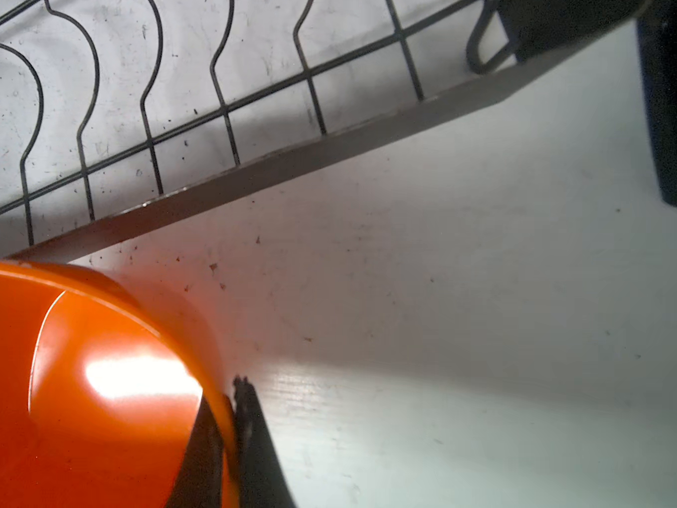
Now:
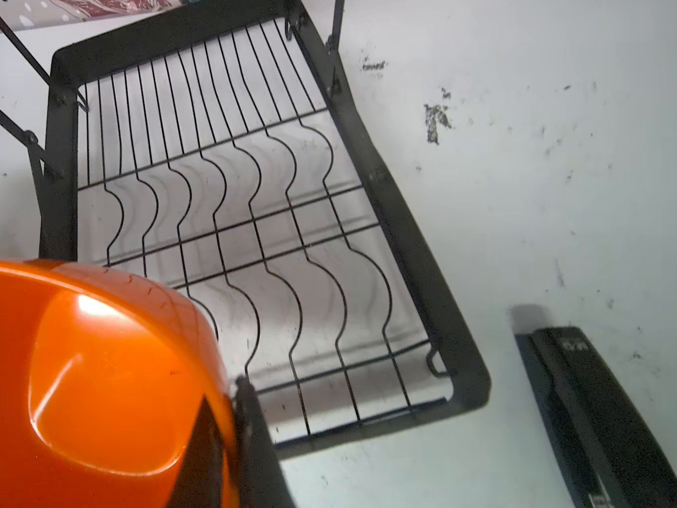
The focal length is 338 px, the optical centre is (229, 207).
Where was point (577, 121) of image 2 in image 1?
out of view
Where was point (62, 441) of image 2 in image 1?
out of view
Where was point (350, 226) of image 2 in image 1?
out of view
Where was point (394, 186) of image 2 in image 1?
out of view
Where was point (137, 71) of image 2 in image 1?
out of view
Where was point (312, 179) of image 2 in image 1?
out of view
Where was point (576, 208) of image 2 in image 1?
out of view
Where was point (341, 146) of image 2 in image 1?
out of view
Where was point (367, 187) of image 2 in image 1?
out of view
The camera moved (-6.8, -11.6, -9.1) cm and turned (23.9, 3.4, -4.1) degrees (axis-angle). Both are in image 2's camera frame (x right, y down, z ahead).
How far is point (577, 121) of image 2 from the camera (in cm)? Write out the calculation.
Match in image 1: out of view, so can't triangulate
Depth by eye ≈ 31.5 cm
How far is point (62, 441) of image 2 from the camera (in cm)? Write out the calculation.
Match in image 1: out of view, so can't triangulate
Depth by eye ≈ 13.2 cm
